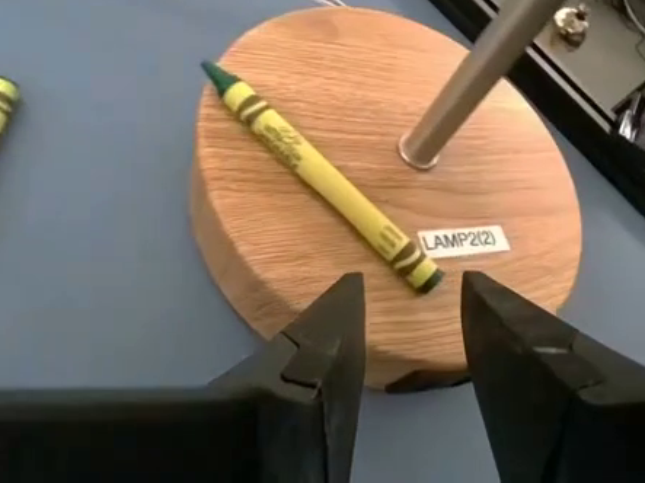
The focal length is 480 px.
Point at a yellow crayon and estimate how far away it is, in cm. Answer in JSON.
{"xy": [290, 147], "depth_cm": 13.1}
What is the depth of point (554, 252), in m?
0.16
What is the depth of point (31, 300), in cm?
12.3
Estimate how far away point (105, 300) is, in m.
0.13
